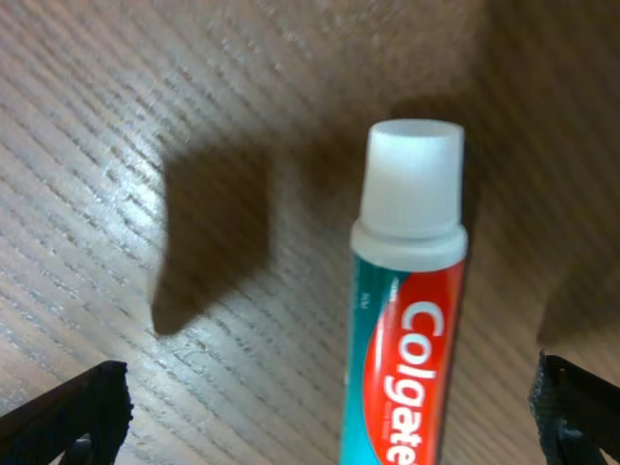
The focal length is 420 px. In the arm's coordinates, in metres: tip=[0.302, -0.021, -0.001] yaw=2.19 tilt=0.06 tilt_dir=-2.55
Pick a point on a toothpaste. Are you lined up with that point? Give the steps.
Toothpaste: pixel (408, 322)
Spot straight below the gripper: (318, 346)
Offset right in the image ≈ 0.017 m
Offset up in the image ≈ 0.021 m
Image right, in the arm's axes = (cos(yaw), sin(yaw)) = (cos(2.19), sin(2.19)) = (-0.580, 0.814)
Image up, in the arm's axes = (-sin(yaw), cos(yaw)) = (-0.814, -0.580)
Move = offset right × image right + offset up × image up = 0.017 × (-0.580, 0.814) + 0.021 × (-0.814, -0.580) = (-0.027, 0.002) m
New position = tip + move = (0.302, -0.021) + (-0.027, 0.002) = (0.275, -0.019) m
Length of the move = √((-0.027)² + 0.002²) = 0.027 m
Lined up (within 0.02 m)? 0.027 ≥ 0.02, so no
